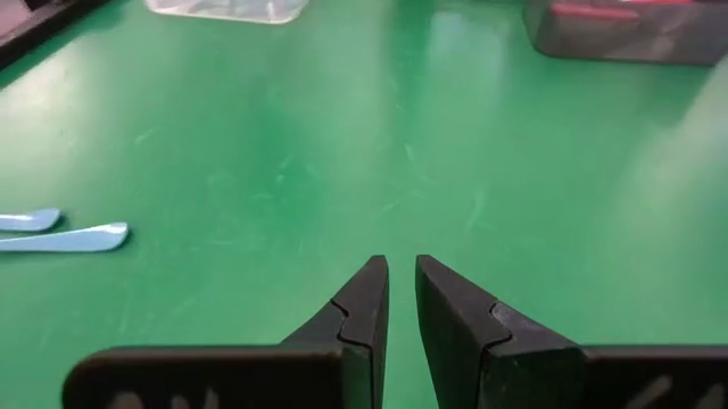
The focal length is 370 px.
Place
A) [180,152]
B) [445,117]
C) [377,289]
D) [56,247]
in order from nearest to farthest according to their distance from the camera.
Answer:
1. [377,289]
2. [56,247]
3. [180,152]
4. [445,117]

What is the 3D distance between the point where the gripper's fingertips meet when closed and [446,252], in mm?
118

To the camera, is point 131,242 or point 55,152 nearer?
point 131,242

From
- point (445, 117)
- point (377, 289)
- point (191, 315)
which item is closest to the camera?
point (377, 289)

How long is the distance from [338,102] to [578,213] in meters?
0.203

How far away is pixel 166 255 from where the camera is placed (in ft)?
0.724

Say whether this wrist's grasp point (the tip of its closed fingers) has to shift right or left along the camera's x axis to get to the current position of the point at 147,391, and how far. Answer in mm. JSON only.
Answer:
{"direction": "left", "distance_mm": 32}

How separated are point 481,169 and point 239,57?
0.261m

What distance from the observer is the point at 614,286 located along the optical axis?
207 millimetres

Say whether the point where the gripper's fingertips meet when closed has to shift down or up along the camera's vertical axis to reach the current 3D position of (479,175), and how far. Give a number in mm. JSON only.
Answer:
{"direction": "up", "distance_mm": 42}

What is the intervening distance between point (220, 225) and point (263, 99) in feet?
0.447

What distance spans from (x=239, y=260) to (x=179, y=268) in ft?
0.114

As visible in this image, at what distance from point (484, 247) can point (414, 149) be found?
9.5cm

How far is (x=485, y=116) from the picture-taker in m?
0.305

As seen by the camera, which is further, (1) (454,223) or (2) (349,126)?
(2) (349,126)

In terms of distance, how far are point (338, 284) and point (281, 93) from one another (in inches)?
7.67

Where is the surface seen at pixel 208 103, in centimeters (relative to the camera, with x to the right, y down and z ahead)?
(-13.7, -9.0, 31.6)

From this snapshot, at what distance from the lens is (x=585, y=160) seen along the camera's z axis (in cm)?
27.3

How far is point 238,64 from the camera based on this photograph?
0.356 m

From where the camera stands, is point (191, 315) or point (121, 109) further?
point (121, 109)

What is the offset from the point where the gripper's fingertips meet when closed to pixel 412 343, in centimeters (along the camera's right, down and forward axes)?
(1.3, 5.0, 7.7)

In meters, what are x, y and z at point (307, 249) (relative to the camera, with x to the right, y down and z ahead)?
(-0.036, 0.025, 0.222)

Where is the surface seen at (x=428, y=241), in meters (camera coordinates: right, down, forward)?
(0.037, 0.020, 0.226)

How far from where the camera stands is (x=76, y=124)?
0.982 feet

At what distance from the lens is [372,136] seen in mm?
288

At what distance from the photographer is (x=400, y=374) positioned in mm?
177

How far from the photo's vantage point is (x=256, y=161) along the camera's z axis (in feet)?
0.890
